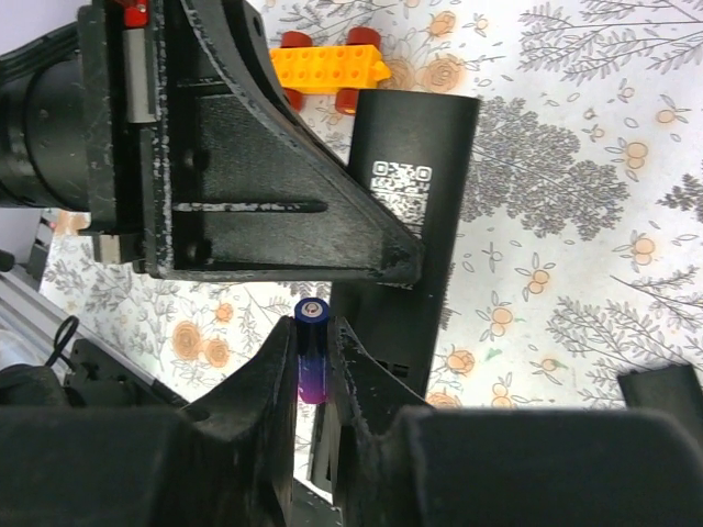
Depth of the point at (x=683, y=260) from the viewer? I need it in metres. Number only.
0.295
What distance is there between the point at (x=194, y=122) and the point at (x=73, y=237)? I need it in metres. Number only.
0.487
The point at (x=141, y=176): less than 0.07 m from camera? (yes/no)
no
Tell me: the point at (x=194, y=122) or the point at (x=73, y=237), which is nearer the camera?
point at (x=194, y=122)
By how much does the camera's distance to the point at (x=71, y=378) exceed its distance to the point at (x=359, y=131)? I need it in metres. Number only.
0.359
Does the point at (x=344, y=182) lie beyond 0.08 m of the camera? (yes/no)
yes
